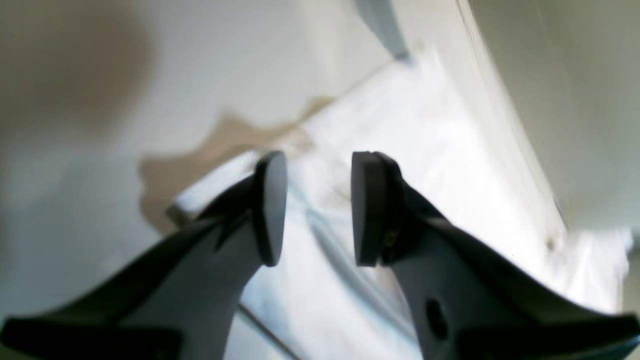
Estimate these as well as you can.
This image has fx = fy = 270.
1. Pixel (526, 184) is further than pixel (357, 77) by how much in mm?
246 millimetres
2. Pixel (334, 203) is further than pixel (48, 153) by how much in mm?
110 millimetres
3. Pixel (619, 143) is further than pixel (152, 141) by how much in mm?
276 millimetres
4. From this vantage point, how far off is pixel (556, 116) in mm?
476 millimetres
5. Measure the straight-line distance from pixel (526, 184) to pixel (334, 203). Give it in mm.
498 millimetres
